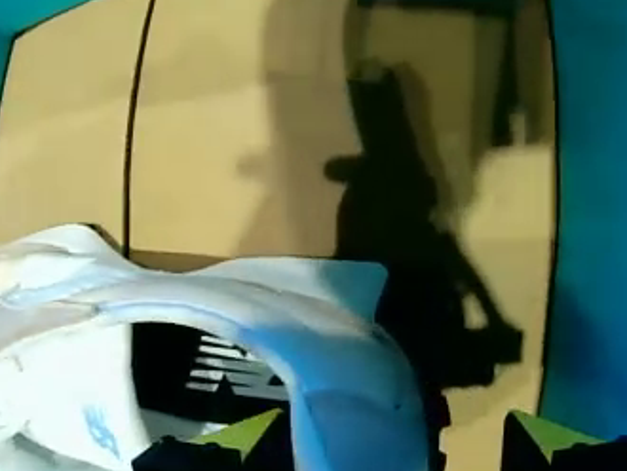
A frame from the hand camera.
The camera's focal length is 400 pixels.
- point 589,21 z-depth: 4.6 inches.
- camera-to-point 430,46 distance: 6.6 inches.
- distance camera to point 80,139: 8.0 inches.
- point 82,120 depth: 8.0 inches.
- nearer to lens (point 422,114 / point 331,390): Point 331,390.
